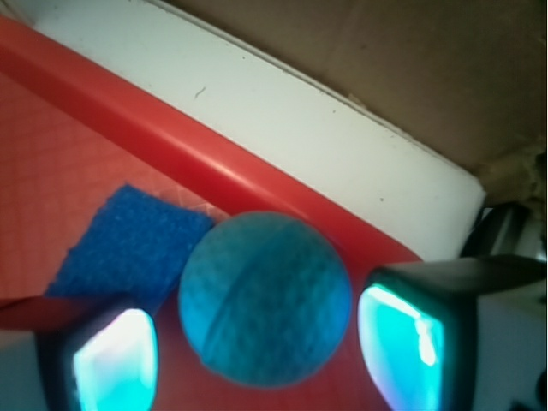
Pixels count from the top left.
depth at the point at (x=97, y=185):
10.0 centimeters
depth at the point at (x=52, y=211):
9.8 centimeters
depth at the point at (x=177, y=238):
8.4 centimeters
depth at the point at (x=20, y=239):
9.7 centimeters
